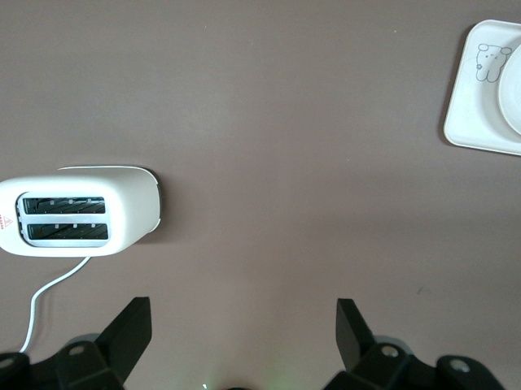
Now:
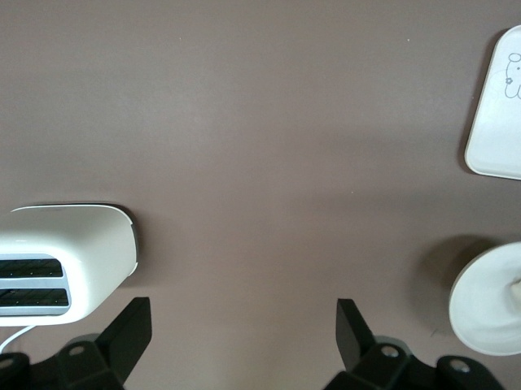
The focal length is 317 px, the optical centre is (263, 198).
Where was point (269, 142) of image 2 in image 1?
[277, 115]
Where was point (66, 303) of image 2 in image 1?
[106, 237]
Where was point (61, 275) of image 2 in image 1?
[104, 212]
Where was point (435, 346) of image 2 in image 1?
[421, 305]
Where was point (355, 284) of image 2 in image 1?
[350, 244]
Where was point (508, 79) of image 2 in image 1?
[478, 65]
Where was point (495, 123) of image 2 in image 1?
[469, 102]
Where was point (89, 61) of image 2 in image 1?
[128, 44]
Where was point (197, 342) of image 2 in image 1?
[209, 295]
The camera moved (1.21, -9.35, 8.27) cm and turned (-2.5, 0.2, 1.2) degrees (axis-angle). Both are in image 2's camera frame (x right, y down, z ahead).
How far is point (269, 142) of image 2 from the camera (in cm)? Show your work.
In image 1: (277, 115)
Lens distortion: small
Without the rotation = (277, 115) rotated by (2.5, -0.2, -1.2) degrees = (274, 100)
Shift in y = 100 − 142 = -42 px
Pixels from centre = 100 − 198 = -98 px
Depth = (focal length × move down − pixels from centre × move ahead) / shift = (317 × (-9.35) − (-98) × 8.27) / (-42) = (-2963.95 − (-810.46)) / (-42) = -2153.49 / (-42) = 51.3 cm
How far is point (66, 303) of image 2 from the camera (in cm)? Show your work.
In image 1: (106, 237)
Lens distortion: small
Without the rotation = (106, 237) rotated by (2.5, -0.2, -1.2) degrees = (106, 226)
Shift in y = 226 − 303 = -77 px
Pixels from centre = 226 − 198 = 28 px
Depth = (focal length × move down − pixels from centre × move ahead) / shift = (317 × (-9.35) − 28 × 8.27) / (-77) = (-2963.95 − 231.56) / (-77) = -3195.51 / (-77) = 41.5 cm
